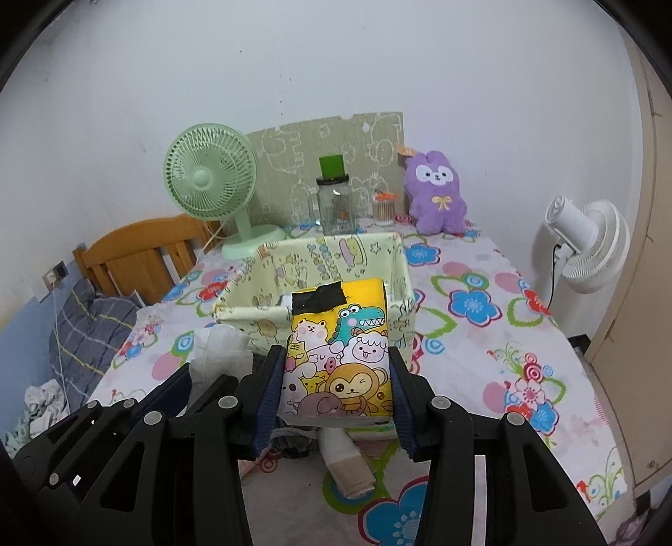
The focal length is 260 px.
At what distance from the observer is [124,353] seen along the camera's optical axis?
0.338 metres

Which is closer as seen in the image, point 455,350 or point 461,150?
point 455,350

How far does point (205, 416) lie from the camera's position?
2.63 inches

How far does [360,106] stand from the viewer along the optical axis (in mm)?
520

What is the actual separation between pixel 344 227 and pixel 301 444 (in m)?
0.458

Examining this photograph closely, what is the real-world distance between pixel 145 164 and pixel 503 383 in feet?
3.375

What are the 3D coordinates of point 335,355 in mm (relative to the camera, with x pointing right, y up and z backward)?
(1, -29, -109)

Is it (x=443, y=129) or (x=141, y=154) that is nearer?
(x=443, y=129)

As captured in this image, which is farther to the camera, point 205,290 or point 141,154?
point 141,154

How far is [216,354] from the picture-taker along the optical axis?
120 mm

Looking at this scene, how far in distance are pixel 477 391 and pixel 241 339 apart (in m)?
0.229

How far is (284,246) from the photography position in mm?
352

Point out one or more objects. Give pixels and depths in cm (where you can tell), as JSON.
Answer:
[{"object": "white fan", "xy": [589, 242]}, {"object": "desk", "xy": [483, 335], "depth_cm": 28.0}, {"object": "yellow cartoon tissue pack", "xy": [338, 358], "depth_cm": 10.8}]

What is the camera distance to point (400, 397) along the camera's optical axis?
0.084m

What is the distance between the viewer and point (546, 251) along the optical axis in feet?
2.150

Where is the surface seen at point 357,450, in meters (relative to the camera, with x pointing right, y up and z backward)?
(0.020, -0.137, -0.187)

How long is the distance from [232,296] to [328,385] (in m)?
0.203

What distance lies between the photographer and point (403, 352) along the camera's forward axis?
9.13 inches
